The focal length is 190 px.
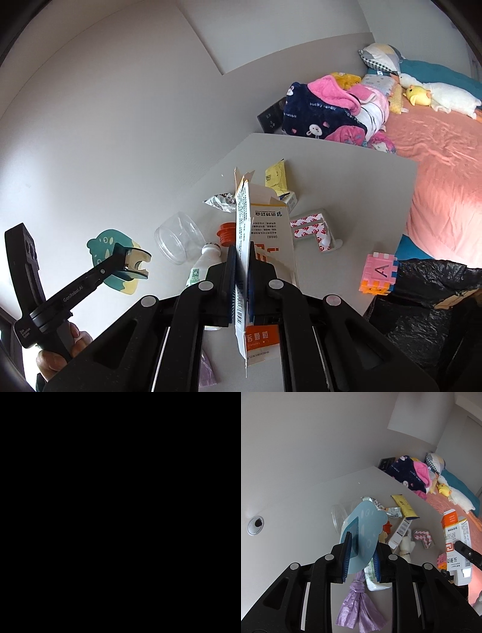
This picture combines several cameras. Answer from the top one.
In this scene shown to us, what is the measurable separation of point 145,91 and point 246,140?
33.9 cm

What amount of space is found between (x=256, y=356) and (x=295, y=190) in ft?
0.93

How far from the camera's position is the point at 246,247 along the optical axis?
0.327 feet

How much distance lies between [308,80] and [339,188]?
66.3 cm

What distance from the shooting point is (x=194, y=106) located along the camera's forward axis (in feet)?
1.45

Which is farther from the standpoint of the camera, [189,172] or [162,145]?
[189,172]

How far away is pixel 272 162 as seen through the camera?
42.4 centimetres

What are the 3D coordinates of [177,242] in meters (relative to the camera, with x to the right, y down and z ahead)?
(-0.105, 0.065, 0.286)

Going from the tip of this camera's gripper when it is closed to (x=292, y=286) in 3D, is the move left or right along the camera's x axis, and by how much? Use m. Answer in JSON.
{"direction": "right", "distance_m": 0.022}

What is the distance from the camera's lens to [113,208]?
39.5 centimetres

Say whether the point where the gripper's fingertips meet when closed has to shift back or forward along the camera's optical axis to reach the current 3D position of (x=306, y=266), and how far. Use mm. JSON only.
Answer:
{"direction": "forward", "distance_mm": 102}

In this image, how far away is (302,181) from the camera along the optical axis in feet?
1.11

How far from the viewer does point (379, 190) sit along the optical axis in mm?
242

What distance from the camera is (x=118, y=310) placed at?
1.038ft

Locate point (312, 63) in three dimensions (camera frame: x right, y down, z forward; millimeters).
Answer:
(334, -661, 642)

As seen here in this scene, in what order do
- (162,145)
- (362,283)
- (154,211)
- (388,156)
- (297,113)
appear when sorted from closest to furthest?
(362,283) < (388,156) < (162,145) < (154,211) < (297,113)

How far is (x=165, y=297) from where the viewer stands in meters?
0.30

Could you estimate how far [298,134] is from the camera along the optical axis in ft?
1.81

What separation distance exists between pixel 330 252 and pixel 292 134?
1.529 ft

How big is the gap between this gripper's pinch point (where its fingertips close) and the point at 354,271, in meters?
0.16

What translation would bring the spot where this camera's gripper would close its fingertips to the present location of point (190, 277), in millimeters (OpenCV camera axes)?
(-77, 74, 125)

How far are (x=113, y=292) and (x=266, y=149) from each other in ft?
1.87

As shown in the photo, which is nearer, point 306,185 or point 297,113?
point 306,185

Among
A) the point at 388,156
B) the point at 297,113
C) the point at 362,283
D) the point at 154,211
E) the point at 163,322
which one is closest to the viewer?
the point at 163,322

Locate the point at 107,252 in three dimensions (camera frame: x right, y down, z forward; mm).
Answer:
(-154, 57, 166)

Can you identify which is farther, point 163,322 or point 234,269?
point 234,269

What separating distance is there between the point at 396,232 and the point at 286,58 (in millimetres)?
717
